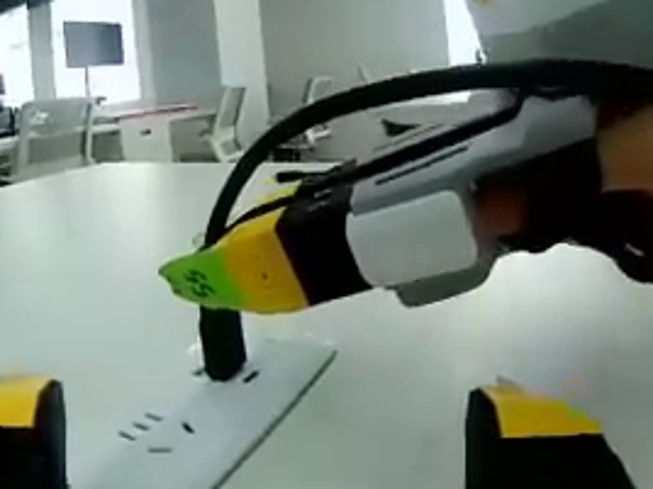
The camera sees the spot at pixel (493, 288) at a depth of 26.3 cm.
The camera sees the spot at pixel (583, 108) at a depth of 10.9 cm.
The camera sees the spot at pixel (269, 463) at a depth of 15.2 cm.
